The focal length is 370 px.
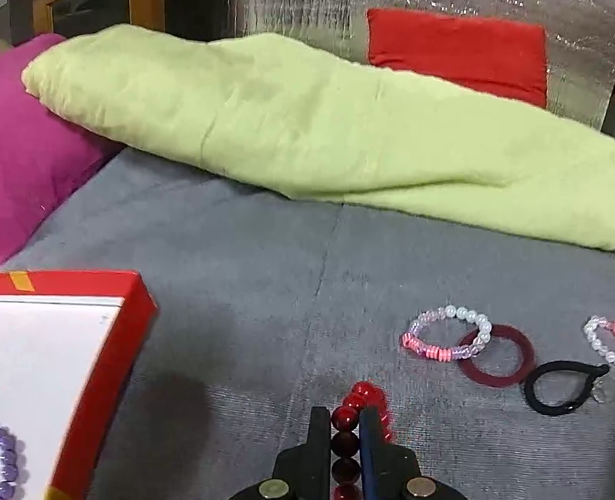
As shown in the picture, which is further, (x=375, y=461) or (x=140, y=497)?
(x=140, y=497)

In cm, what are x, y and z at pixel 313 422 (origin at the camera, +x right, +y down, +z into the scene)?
(0.1, 5.1, 10.2)

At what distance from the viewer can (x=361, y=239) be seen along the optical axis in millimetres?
293

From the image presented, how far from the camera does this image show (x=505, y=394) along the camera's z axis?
17.2cm

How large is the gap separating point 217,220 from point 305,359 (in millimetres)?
167

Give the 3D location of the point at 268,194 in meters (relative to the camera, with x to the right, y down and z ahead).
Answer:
(-0.038, -0.055, 0.358)

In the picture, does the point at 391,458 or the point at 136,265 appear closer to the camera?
the point at 391,458

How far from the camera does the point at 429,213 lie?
32.7cm

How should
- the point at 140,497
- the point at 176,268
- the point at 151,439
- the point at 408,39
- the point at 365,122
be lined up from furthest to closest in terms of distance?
the point at 408,39 → the point at 365,122 → the point at 176,268 → the point at 151,439 → the point at 140,497

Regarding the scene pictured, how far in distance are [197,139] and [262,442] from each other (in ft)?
0.884

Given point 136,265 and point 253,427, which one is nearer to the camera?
point 253,427

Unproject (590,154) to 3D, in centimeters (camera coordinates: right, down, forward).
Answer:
(32.1, -13.2, 32.8)

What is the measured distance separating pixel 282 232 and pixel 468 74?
63.0 cm

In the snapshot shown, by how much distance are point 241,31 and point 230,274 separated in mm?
833

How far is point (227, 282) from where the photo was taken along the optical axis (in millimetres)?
253

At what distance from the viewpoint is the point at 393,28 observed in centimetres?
71.1

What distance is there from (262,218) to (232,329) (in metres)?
0.126

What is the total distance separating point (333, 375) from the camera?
0.190 metres

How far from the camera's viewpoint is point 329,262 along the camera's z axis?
0.881 ft

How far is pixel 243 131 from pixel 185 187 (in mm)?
89

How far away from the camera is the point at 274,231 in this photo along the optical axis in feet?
0.995

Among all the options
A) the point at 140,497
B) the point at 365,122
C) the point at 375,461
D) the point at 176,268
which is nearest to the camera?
the point at 375,461

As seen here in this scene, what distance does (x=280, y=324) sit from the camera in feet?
0.725
